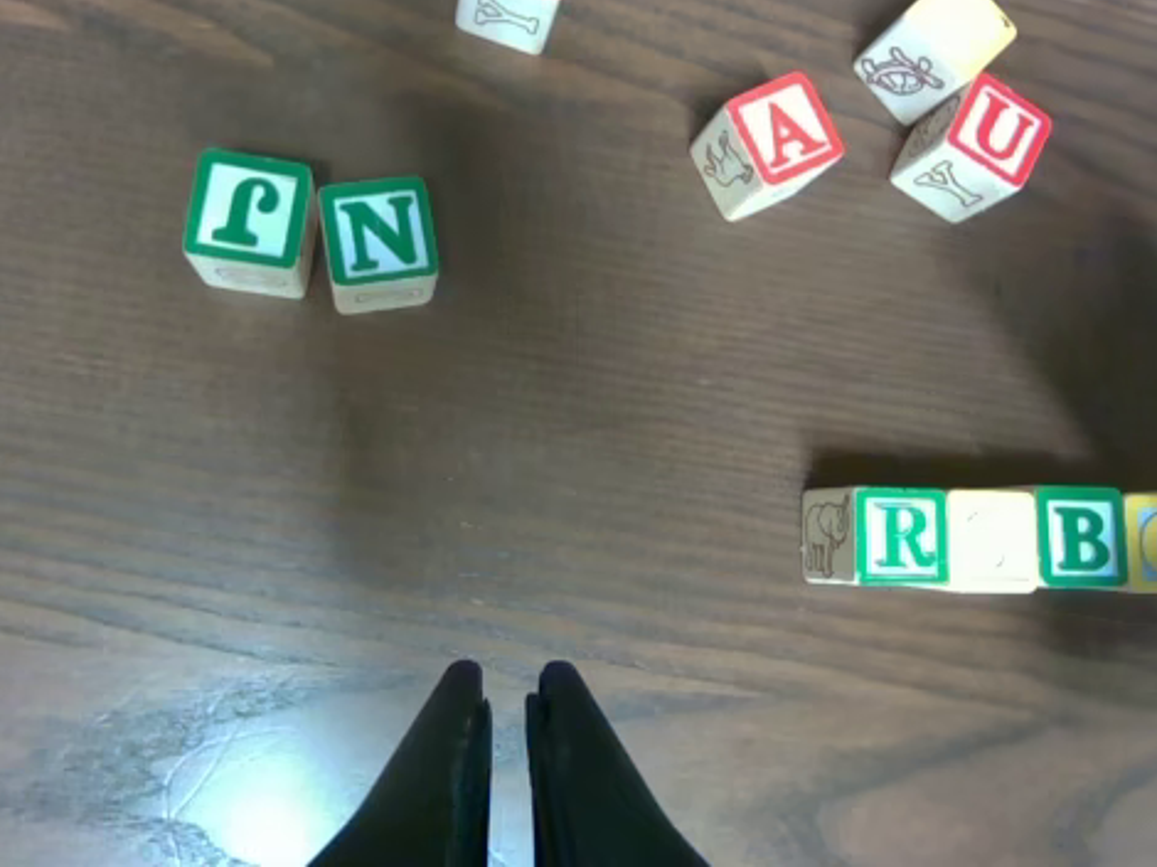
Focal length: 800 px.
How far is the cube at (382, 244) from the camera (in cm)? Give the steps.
Real size ≈ 3.0 cm
Opposite edges: (325, 252), (435, 237)
Apparent size = √((435 − 325)² + (252 − 237)²) = 111 px
Depth = focal length × real size / apparent size = 800 × 3.0 / 111 = 21.6 cm
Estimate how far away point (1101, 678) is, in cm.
26.8
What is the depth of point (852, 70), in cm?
27.9
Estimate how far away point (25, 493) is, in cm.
22.4
